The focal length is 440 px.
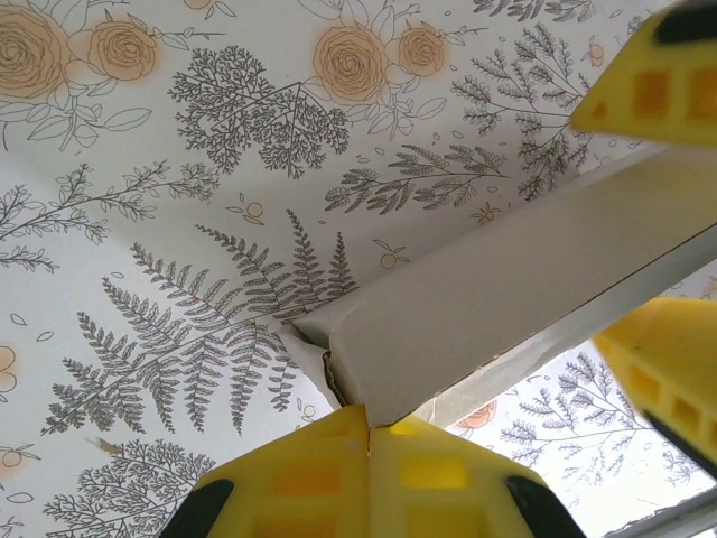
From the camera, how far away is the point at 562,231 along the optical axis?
112 millimetres

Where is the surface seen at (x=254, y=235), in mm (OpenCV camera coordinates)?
(-52, -16, 213)

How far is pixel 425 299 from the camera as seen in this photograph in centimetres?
10.4

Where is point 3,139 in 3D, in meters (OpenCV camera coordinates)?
(-0.151, -0.055, 0.182)

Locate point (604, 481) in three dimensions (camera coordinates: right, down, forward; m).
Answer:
(0.158, 0.138, 0.281)

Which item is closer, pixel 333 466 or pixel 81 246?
pixel 333 466

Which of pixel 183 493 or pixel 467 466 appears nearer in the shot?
pixel 467 466

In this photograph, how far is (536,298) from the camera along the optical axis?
0.10m

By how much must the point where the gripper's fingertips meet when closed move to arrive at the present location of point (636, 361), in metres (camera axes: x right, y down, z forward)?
(0.080, -0.007, 0.035)

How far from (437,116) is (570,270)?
0.16m

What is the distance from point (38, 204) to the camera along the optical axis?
18.6cm

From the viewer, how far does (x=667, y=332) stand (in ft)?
0.43

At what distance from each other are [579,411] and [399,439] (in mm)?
245

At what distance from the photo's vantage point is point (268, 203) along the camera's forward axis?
8.44 inches

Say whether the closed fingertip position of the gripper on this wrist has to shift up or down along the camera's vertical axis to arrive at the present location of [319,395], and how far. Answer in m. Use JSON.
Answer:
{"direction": "down", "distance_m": 0.030}

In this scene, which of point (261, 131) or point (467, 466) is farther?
point (261, 131)

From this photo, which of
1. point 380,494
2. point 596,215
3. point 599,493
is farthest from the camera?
point 599,493

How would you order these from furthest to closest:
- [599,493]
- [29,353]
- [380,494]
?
1. [599,493]
2. [29,353]
3. [380,494]

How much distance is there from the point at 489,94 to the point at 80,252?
0.740 feet

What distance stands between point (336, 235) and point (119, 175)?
104mm

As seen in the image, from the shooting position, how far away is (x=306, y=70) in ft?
0.71

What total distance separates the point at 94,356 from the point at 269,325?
78 millimetres

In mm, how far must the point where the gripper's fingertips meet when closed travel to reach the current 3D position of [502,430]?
192

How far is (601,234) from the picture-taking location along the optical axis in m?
0.11

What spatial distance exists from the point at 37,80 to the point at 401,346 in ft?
0.65

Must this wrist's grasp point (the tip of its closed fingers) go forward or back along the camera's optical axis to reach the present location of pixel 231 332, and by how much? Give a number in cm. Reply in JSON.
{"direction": "forward", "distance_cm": 11.7}

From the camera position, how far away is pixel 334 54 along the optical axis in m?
0.22
